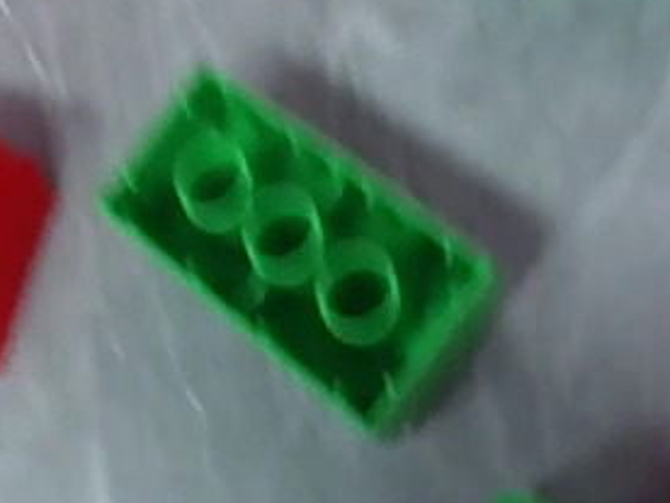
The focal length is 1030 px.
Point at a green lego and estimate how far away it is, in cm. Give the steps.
Location: (314, 251)
Endpoints: (244, 327), (365, 168)
Span in pixels = √((365 − 244)² + (327 − 168)²) = 200 px
Actual span ≈ 3.2 cm
Depth = focal length × actual span / span in pixels = 1030 × 3.2 / 200 = 16.5 cm
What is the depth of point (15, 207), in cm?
19.2
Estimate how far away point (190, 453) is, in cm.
18.7
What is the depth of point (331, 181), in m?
0.166
